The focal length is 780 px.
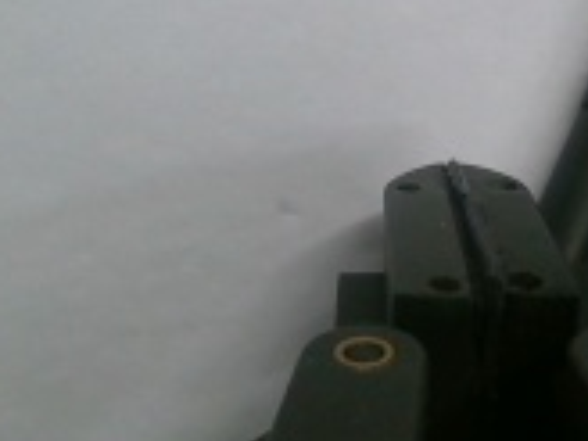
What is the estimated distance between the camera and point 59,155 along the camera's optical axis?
104 millimetres

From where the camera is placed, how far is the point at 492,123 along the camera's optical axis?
12.1 centimetres

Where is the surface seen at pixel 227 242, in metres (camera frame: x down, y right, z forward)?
(0.003, -0.009, 0.108)

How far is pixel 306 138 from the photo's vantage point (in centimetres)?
11.3

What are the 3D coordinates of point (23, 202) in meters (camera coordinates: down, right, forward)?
(-0.002, -0.034, 0.102)

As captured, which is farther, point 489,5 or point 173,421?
point 489,5

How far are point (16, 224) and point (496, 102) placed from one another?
0.072m

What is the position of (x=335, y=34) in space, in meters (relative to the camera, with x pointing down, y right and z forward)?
(-0.028, 0.006, 0.117)

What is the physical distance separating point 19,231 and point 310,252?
0.124 ft

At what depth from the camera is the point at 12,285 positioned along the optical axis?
101 mm

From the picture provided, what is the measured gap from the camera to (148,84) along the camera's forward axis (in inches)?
4.27

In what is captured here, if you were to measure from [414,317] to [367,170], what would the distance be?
0.042 m

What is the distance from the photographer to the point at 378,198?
114 mm

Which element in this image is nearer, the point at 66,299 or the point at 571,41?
the point at 66,299

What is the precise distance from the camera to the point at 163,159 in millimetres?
107

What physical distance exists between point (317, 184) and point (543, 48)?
46mm

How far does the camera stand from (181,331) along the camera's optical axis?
0.342 feet

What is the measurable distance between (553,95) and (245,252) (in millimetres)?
58

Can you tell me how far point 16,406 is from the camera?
0.098 meters

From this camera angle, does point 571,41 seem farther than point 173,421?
Yes
